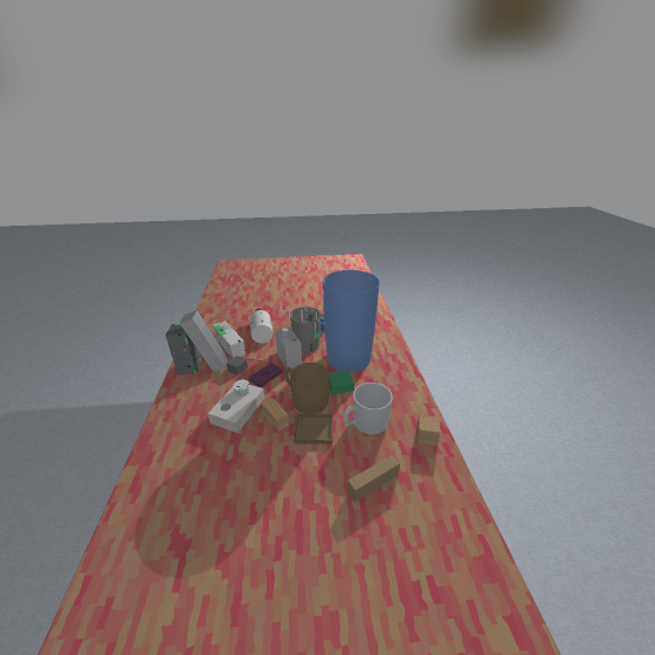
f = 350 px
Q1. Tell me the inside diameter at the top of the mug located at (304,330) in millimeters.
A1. 81

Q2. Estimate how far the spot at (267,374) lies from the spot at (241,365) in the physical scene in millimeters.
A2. 70

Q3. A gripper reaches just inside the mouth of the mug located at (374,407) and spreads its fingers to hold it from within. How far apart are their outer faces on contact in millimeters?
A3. 76

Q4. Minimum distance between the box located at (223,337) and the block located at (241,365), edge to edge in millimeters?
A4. 23

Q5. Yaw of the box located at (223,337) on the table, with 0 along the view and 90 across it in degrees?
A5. 36

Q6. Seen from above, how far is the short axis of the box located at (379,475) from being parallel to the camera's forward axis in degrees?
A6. 31

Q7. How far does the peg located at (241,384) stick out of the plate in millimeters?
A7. 20

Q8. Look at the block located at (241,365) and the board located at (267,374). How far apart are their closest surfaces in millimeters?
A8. 36

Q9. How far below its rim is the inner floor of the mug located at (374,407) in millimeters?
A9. 69

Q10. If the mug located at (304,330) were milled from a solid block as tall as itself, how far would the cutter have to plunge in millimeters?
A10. 103

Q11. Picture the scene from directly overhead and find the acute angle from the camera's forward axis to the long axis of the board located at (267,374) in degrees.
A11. 40

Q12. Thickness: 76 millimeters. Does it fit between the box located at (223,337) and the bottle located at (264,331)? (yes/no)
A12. No

